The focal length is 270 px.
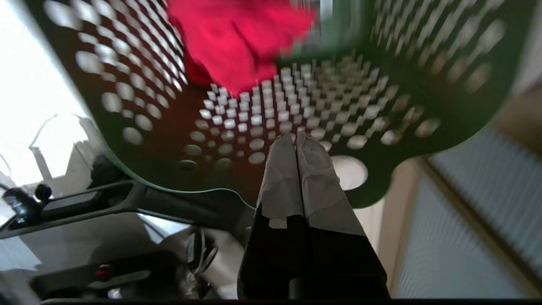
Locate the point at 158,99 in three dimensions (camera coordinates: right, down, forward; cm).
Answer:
(-13.9, -6.5, 33.9)

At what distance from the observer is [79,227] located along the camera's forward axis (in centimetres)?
41.7

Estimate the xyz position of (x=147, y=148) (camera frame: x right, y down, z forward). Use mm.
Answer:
(-135, -5, 303)

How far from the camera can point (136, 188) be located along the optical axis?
456 millimetres

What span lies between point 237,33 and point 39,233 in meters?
0.426

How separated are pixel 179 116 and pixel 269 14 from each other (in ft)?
0.690

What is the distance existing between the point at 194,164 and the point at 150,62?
132 millimetres

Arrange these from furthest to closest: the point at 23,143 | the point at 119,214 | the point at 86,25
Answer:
the point at 23,143 > the point at 119,214 > the point at 86,25

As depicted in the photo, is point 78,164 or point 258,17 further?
point 78,164

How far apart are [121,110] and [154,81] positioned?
77 millimetres

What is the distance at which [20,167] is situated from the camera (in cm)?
61.2

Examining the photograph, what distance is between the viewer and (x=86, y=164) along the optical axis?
0.615 m

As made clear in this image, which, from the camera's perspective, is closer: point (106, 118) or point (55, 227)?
point (106, 118)

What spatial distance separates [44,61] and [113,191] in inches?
10.72

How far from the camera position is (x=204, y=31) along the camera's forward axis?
41.6 centimetres

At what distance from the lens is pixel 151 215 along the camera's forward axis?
0.416 m

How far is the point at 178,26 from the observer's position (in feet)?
1.361

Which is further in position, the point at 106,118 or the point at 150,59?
the point at 150,59

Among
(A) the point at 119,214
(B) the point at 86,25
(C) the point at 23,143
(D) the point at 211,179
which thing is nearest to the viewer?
(B) the point at 86,25

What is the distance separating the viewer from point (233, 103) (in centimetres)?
43.8

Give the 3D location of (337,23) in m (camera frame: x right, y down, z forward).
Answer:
(0.117, -0.231, 0.493)

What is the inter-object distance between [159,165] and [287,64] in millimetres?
315

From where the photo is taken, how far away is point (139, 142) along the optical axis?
0.290m
